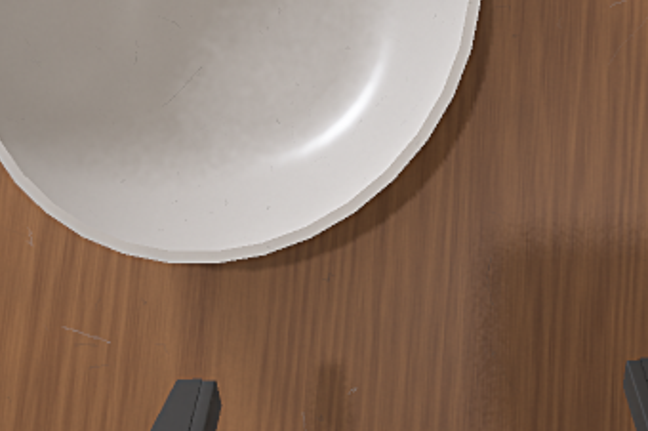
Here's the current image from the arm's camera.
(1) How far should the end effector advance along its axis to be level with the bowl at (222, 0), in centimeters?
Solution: approx. 14.9 cm
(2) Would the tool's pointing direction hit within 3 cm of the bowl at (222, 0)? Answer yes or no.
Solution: no
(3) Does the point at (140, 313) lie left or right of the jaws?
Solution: left
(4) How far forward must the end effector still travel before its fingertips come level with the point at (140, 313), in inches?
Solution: approx. 3.7 in
